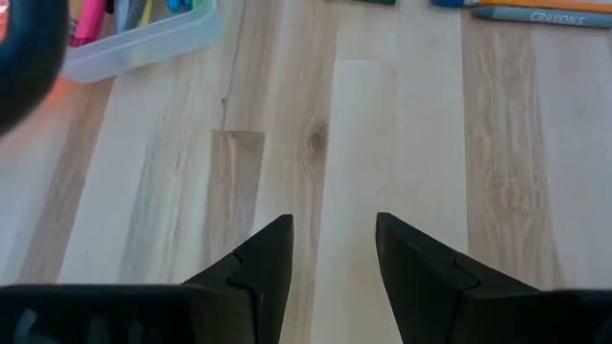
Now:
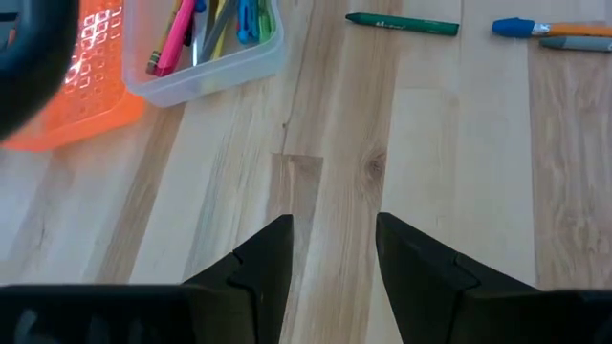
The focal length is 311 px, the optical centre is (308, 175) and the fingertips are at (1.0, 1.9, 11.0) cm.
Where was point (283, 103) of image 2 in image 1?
[221, 76]
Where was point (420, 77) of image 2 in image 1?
[360, 47]
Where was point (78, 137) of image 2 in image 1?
out of view
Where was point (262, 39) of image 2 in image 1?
[195, 5]
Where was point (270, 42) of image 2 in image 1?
[202, 7]
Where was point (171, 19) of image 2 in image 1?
out of view
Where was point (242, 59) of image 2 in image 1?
[173, 27]
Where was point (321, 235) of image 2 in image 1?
[266, 213]
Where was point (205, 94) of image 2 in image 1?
[134, 67]
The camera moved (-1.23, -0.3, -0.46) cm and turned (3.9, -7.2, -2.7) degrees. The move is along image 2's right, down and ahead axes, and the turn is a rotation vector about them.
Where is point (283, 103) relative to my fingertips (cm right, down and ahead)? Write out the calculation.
In image 1: (221, 76)
Lens distortion: small
Corrected for the turn = (221, 76) rotated by (-3.9, 7.2, 2.7) degrees = (267, 98)
Shift in x = 267 - 283 = -16 px
Pixels from centre = 267 - 308 = -41 px
Depth = (focal length * move right - pixels from centre * move ahead) / shift = (311 * (-1.23) - (-41) * (-0.46)) / (-16) = (-382.53 - 18.86) / (-16) = -401.39 / (-16) = 25.1 cm
Right of the camera = (x - centre x) * depth / focal length = (283 - 308) * 25.1 / 311 = -2.0 cm
Down from the camera = (y - centre y) * depth / focal length = (103 - 175) * 25.1 / 311 = -5.8 cm
From the fingertips = (right, down, depth) - fingertips = (-2.0, -5.8, 25.1) - (1.0, 1.9, 11.0) = (-3.0, -7.7, 14.1) cm
Between the fingers? no
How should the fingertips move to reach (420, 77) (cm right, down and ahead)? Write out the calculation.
In image 1: (360, 47)
Lens distortion: small
Corrected for the turn = (360, 47) rotated by (-3.9, 7.2, 2.7) degrees = (405, 71)
Shift in x = 405 - 420 = -15 px
Pixels from centre = 405 - 308 = 97 px
Depth = (focal length * move right - pixels from centre * move ahead) / shift = (311 * (-1.23) - 97 * (-0.46)) / (-15) = (-382.53 - (-44.62)) / (-15) = -337.91 / (-15) = 22.5 cm
Right of the camera = (x - centre x) * depth / focal length = (420 - 308) * 22.5 / 311 = 8.1 cm
Down from the camera = (y - centre y) * depth / focal length = (77 - 175) * 22.5 / 311 = -7.1 cm
From the fingertips = (right, down, depth) - fingertips = (8.1, -7.1, 22.5) - (1.0, 1.9, 11.0) = (7.1, -9.0, 11.5) cm
Between the fingers? no
